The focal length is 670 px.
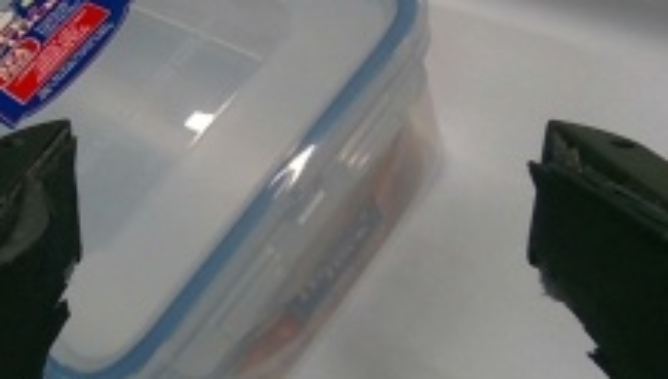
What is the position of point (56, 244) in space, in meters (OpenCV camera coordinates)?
(-0.036, 0.007, 0.084)

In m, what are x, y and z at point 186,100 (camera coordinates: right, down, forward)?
(-0.035, -0.021, 0.155)

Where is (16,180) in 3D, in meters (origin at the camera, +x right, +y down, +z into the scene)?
(-0.039, -0.001, 0.078)

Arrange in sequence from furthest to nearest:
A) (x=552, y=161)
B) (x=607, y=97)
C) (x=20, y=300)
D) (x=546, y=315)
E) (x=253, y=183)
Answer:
1. (x=607, y=97)
2. (x=546, y=315)
3. (x=253, y=183)
4. (x=552, y=161)
5. (x=20, y=300)

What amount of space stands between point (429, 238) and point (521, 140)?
0.04 metres

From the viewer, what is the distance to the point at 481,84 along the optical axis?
0.727 feet

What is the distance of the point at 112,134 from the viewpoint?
15.6cm

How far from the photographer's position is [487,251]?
194mm

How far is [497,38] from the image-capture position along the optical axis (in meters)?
0.23

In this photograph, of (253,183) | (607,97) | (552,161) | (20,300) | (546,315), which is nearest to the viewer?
(20,300)

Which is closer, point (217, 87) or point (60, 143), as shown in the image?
point (60, 143)

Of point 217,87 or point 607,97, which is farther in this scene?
point 607,97

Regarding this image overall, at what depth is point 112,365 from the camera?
128 mm

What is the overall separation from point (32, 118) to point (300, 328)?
0.312 ft

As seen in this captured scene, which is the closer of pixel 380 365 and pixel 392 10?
pixel 392 10

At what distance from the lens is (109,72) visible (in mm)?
167

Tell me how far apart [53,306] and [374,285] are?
0.411ft

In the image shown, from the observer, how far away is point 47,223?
81 mm

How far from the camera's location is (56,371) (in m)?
0.13

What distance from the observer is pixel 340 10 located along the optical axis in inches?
6.15

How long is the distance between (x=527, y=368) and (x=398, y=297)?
0.122 feet
